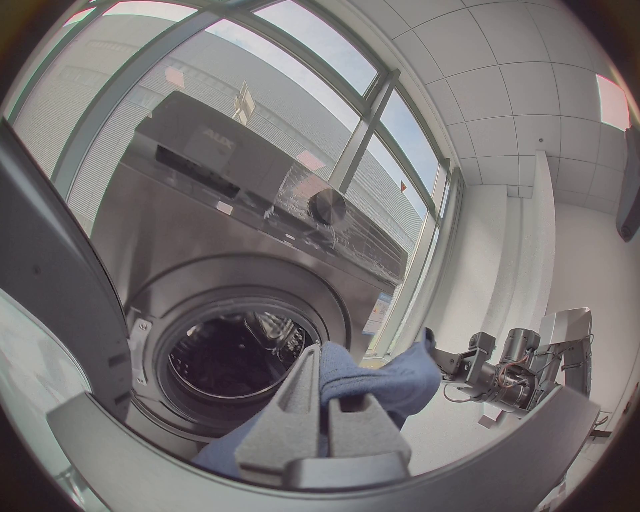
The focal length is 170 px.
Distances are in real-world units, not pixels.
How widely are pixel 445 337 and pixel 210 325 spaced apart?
2475mm

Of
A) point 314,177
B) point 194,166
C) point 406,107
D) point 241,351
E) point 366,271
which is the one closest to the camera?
point 194,166

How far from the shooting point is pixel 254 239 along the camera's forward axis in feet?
0.729

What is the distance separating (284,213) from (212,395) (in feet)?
1.396

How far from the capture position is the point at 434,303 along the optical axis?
1.972 m

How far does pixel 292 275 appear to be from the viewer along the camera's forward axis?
0.268 metres

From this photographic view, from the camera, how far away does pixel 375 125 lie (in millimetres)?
1117

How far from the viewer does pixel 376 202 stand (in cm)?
138.9

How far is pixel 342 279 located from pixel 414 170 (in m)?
1.842

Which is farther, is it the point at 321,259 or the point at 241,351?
the point at 241,351

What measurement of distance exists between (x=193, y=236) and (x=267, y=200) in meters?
0.104

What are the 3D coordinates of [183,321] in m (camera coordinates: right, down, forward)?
(-0.187, 0.091, 0.189)

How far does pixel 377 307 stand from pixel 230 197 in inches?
14.75

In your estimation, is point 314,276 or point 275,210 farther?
point 314,276

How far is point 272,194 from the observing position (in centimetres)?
21.6

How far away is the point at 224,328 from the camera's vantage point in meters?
0.486

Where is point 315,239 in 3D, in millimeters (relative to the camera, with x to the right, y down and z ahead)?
(-7, -24, 266)

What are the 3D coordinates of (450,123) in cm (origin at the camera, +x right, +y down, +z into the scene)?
(151.6, -153.7, 138.9)

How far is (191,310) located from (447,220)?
2621 mm

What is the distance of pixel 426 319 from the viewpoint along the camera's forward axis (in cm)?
191.6

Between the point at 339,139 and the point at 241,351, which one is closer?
the point at 241,351

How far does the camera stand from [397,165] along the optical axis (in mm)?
1497

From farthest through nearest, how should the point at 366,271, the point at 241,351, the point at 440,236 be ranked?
1. the point at 440,236
2. the point at 241,351
3. the point at 366,271
